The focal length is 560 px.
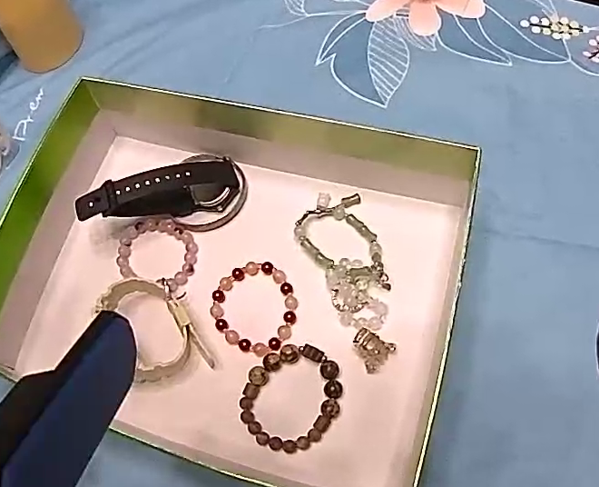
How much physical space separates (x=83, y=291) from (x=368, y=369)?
0.655 ft

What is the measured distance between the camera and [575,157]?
0.368 metres

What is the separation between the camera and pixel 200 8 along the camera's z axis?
46.7 centimetres

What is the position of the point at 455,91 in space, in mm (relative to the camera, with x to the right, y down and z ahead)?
(118, -115, 403)

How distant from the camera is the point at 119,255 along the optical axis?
37.5cm

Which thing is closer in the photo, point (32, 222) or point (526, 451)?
point (526, 451)

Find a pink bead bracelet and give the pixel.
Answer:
(157, 249)

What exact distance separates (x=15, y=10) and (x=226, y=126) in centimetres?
23.2

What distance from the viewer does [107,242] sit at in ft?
1.260

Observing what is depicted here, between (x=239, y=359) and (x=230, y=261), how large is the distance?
66 millimetres

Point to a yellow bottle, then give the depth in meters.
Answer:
[24, 8], 0.404 meters

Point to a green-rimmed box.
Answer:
[14,217]

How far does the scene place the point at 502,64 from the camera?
1.338 feet

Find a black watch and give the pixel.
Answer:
(169, 188)

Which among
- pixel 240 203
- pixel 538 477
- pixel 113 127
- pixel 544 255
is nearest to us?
pixel 538 477

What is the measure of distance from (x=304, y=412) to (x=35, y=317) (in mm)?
198

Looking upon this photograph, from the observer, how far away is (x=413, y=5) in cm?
44.5

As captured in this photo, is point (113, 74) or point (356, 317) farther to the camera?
point (113, 74)

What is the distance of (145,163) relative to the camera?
1.331 feet

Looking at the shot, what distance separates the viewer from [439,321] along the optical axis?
33.4 centimetres

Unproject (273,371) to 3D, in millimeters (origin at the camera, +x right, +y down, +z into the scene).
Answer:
(-17, 78, 334)

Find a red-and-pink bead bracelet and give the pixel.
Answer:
(252, 306)

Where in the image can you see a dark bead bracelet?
[289, 397]
